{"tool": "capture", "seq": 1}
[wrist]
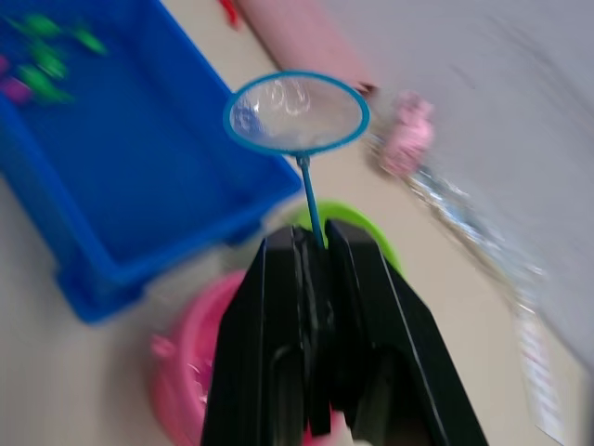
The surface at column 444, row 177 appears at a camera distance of 61.3 cm.
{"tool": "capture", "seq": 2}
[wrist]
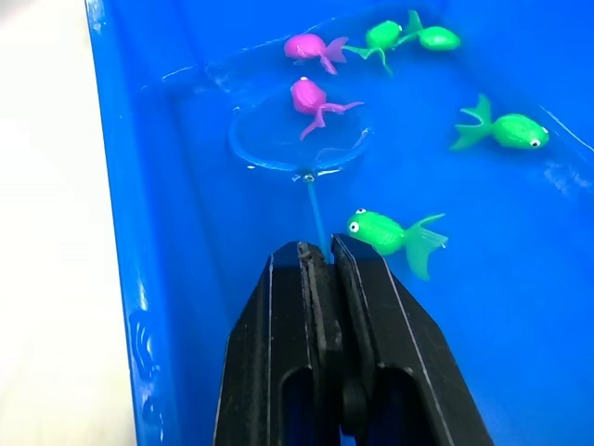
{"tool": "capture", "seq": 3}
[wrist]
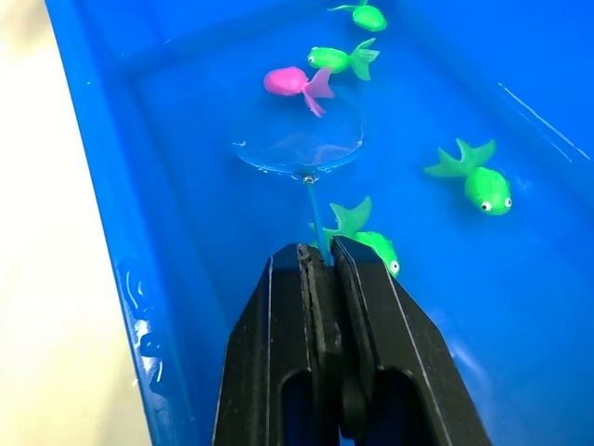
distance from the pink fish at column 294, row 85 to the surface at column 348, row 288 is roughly 13.3 cm
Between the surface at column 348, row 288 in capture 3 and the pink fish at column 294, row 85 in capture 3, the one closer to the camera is the surface at column 348, row 288 in capture 3.
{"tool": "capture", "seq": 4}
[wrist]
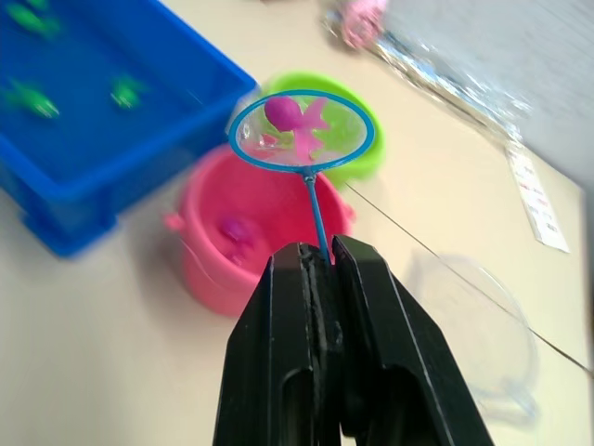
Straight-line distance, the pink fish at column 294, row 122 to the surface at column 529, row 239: 47.3 cm.
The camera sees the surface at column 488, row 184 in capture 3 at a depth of 14.6 cm.
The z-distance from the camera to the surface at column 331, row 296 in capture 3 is 7.0 cm.
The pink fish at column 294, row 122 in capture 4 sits 19.0 cm from the camera.
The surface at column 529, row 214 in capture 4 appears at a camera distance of 55.1 cm.
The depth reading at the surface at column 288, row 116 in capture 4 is 19.2 cm.
